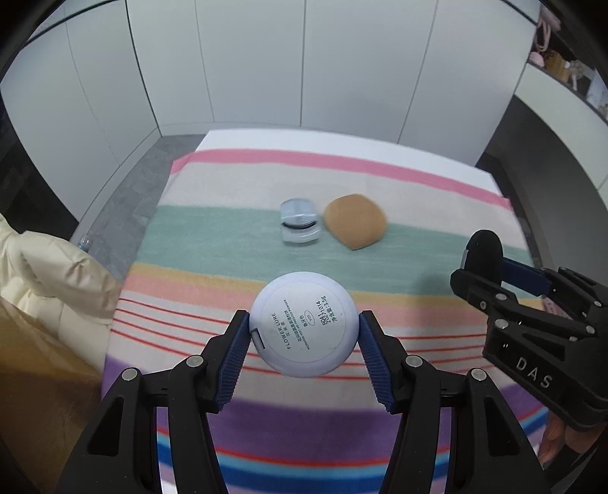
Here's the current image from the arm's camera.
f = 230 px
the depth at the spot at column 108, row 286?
0.201 meters

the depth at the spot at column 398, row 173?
0.299 meters

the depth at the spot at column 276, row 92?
0.850 meters

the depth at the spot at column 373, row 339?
0.091 meters

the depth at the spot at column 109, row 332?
0.176 meters

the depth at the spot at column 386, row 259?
0.230 meters

